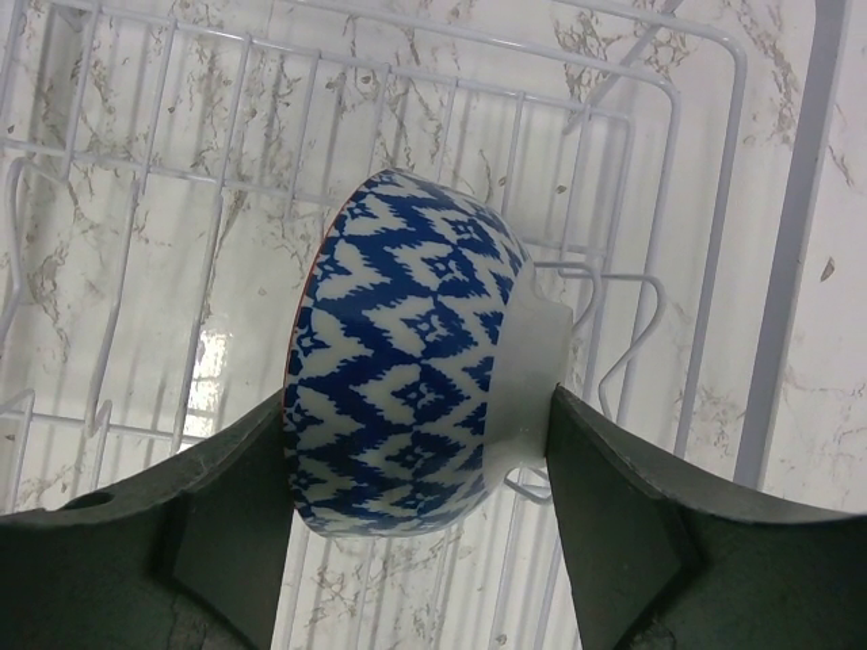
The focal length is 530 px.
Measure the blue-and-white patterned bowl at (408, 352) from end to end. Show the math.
Real span ≈ 8.8 cm
Edges: (397, 534), (455, 191)
Span in pixels = sqrt((455 - 397)^2 + (534 - 191)^2) = 348 px
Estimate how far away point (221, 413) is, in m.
0.25
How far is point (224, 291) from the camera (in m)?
0.24
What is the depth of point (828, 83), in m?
0.15
